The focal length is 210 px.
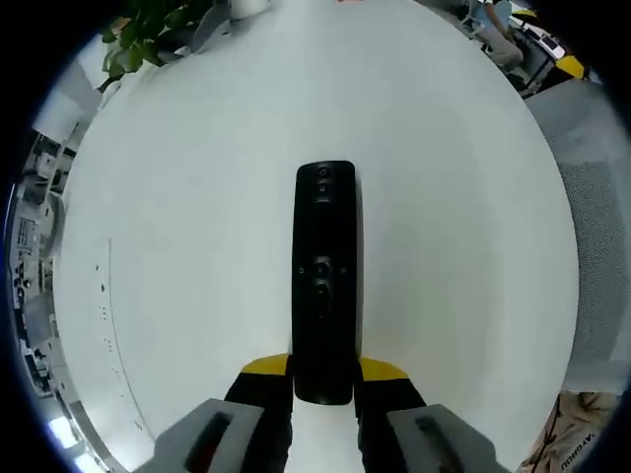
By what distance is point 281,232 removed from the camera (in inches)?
5.58

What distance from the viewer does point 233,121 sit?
0.155 metres

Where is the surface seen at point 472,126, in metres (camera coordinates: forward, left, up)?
(0.142, -0.148, 0.128)

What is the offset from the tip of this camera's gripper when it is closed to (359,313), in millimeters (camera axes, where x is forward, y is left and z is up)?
(9, -25, 10)

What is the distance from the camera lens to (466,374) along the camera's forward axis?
12.3 centimetres

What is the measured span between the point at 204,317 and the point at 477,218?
0.765 feet

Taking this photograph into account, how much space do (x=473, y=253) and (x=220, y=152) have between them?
228 mm

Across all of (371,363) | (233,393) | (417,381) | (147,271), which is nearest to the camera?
(233,393)

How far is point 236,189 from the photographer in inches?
5.79

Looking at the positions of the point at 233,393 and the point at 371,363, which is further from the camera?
the point at 371,363

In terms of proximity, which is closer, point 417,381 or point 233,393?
point 233,393

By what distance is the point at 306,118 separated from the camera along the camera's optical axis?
0.493ft

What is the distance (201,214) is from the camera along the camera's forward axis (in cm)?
14.7

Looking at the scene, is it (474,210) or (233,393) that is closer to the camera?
(233,393)

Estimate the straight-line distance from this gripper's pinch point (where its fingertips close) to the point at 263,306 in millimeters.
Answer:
45

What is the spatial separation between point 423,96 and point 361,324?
0.220 m

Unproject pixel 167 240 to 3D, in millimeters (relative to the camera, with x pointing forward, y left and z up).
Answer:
(147, 143, 10)

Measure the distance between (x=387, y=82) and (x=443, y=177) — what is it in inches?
4.65

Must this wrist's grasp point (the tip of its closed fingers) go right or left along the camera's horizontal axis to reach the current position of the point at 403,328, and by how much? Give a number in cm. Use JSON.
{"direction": "right", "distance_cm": 5.6}

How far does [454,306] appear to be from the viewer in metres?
0.130

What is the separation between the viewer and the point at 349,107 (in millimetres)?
149

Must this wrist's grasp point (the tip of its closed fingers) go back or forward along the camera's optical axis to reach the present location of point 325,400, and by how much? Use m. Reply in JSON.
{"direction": "back", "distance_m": 0.024}

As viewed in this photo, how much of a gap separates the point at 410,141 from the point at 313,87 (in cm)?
10.8

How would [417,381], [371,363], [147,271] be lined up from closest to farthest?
[371,363] → [417,381] → [147,271]

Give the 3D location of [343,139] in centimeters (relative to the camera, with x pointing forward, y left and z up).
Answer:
(14.6, -1.4, 8.9)

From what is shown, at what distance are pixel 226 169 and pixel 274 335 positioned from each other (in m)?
0.137

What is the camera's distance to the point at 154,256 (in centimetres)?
14.7
